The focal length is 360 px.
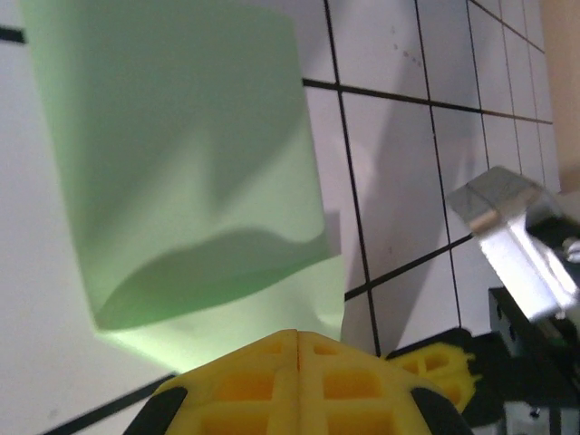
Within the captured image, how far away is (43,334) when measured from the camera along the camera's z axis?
8.9 centimetres

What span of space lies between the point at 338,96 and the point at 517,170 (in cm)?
29.6

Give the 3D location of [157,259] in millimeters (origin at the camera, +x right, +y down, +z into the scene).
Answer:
(-40, 12, 109)

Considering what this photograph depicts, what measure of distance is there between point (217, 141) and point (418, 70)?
0.562 ft

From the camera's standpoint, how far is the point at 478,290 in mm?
278

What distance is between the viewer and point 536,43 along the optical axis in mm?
474

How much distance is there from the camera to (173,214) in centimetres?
11.4

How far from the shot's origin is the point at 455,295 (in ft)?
0.819

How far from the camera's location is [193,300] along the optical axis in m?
0.116

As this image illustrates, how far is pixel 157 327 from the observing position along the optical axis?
0.105 m

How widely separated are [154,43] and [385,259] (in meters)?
0.147

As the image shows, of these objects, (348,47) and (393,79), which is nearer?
(348,47)

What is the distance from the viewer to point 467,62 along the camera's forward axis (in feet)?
0.975

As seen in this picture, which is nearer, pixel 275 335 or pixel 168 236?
pixel 275 335

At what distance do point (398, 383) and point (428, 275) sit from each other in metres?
0.174

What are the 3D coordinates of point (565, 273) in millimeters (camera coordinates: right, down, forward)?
(76, 15, 97)

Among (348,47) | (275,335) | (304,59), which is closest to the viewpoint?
(275,335)

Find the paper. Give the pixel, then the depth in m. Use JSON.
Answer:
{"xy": [190, 154], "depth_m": 0.120}
